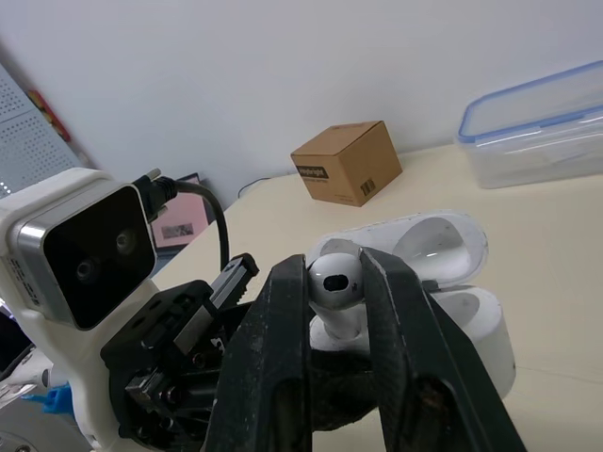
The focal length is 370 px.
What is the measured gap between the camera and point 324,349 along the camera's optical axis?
10.1 cm

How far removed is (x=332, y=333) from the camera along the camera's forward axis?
10.5 centimetres

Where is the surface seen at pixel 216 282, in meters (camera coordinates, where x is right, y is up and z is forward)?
(-0.040, -0.025, 0.167)

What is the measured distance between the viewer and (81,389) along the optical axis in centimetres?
12.8

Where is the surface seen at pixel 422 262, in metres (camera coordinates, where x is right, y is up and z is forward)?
(0.032, -0.009, 0.098)

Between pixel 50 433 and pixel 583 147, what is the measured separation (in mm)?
470

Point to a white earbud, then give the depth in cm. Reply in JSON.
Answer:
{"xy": [332, 283], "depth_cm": 9.5}

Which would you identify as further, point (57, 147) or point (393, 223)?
point (57, 147)

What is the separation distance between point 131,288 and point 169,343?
3.0 centimetres

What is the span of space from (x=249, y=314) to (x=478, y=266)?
56 mm

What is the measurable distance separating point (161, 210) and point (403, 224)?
0.114m

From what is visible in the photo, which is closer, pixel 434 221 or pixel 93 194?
pixel 434 221

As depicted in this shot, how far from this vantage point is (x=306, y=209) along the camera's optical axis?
2.109 feet

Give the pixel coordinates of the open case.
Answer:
(466,330)

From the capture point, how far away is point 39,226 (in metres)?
0.107

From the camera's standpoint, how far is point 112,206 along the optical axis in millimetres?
127

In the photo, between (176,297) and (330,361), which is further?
(176,297)

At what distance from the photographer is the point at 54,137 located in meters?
1.269

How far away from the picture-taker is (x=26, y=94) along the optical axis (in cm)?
121.8
